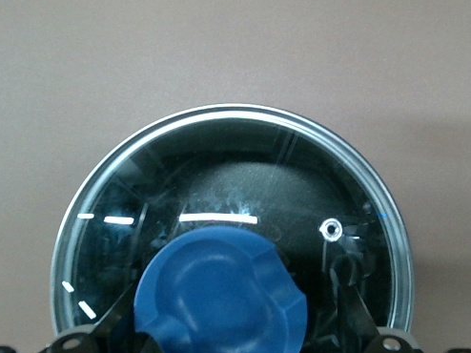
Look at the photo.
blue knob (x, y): column 223, row 301
